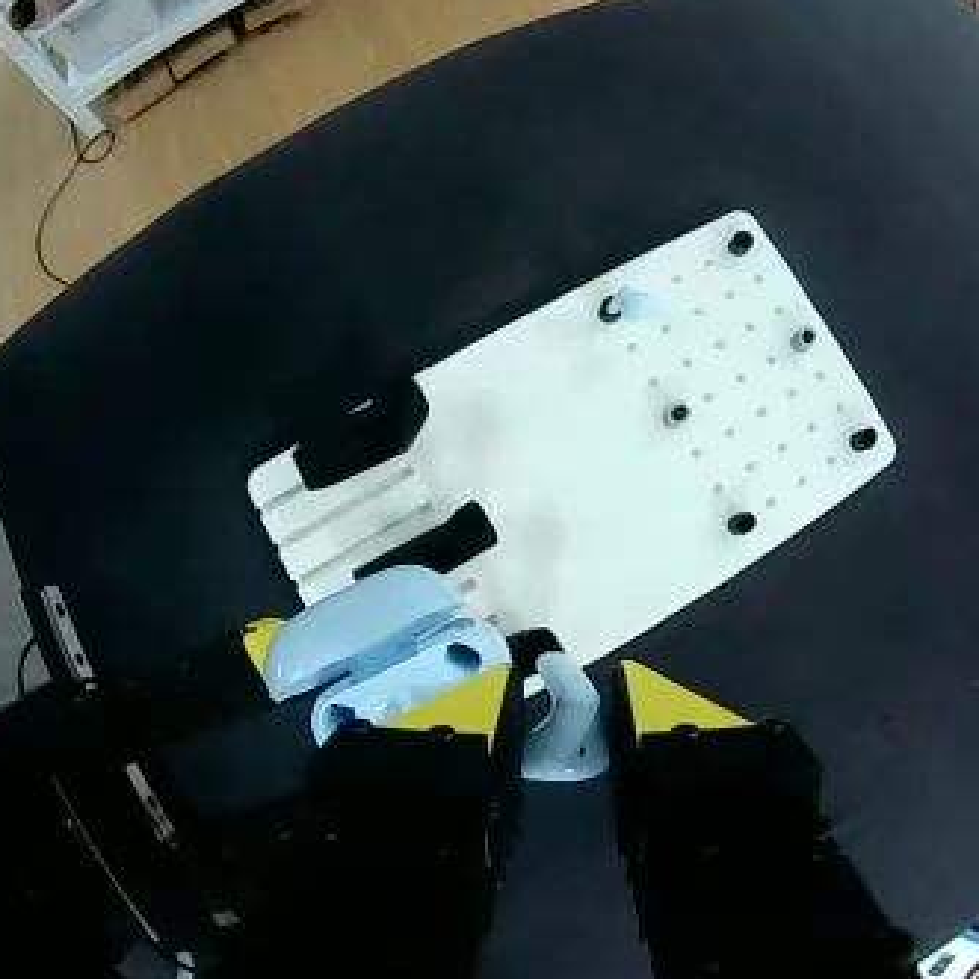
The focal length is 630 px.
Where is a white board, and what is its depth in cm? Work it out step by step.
Position in the image: (607, 495)
Endpoints: (492, 335), (658, 621)
Apparent span = sqrt((658 - 492)^2 + (621 - 335)^2) = 331 px
Real span ≈ 15.7 cm
Distance from the camera = focal length * real span / apparent span = 630 * 15.7 / 331 = 29.9 cm
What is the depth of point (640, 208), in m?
0.322
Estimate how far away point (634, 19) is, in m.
0.344
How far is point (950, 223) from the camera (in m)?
0.338
